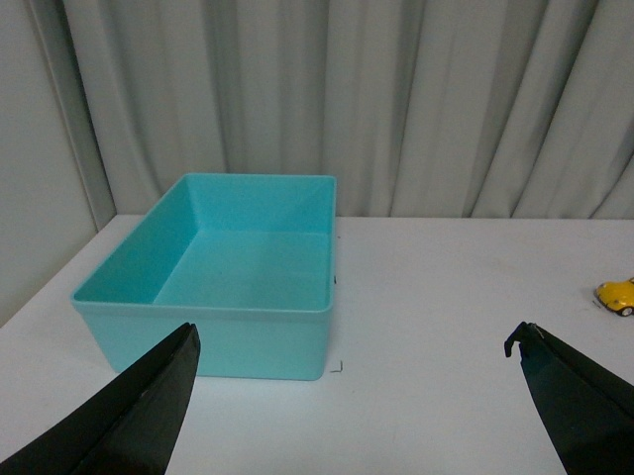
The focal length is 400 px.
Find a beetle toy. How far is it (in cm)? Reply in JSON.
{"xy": [618, 295], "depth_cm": 49.6}
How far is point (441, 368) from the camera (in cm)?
42.1
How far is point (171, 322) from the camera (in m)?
0.353
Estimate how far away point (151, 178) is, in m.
0.634
